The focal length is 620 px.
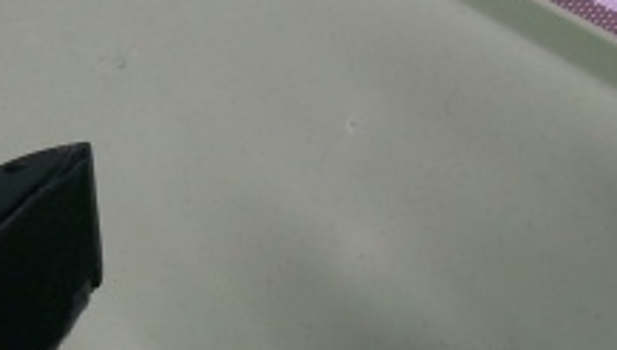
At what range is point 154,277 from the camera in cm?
16.2

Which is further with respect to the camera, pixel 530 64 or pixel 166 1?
pixel 166 1

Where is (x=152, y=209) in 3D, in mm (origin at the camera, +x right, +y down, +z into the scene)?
(-42, 9, 171)

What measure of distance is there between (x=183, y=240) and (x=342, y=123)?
0.05 m

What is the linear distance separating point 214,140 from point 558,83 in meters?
0.10

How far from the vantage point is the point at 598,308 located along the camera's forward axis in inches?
5.39

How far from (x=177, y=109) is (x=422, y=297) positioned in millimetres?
90

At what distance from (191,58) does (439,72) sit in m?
0.08

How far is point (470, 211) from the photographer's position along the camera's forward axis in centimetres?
15.3

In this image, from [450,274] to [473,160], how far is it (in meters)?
0.03

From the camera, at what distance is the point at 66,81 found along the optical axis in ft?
0.66

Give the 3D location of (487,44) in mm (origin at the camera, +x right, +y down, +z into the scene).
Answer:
(52, -38, 176)

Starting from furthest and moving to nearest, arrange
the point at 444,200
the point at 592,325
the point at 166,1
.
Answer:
the point at 166,1, the point at 444,200, the point at 592,325

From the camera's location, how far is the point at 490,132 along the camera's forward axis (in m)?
0.16

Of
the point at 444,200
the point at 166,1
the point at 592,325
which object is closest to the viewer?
the point at 592,325

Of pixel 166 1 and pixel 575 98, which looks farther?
pixel 166 1

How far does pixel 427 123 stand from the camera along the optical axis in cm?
16.7

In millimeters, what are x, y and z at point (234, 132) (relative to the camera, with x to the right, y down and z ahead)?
(-21, -13, 178)

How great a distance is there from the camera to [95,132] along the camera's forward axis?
0.19 m

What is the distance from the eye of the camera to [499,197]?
0.15 meters

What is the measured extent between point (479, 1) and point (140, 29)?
0.11 metres

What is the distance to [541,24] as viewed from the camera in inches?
6.61

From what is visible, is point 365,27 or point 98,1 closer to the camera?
point 365,27
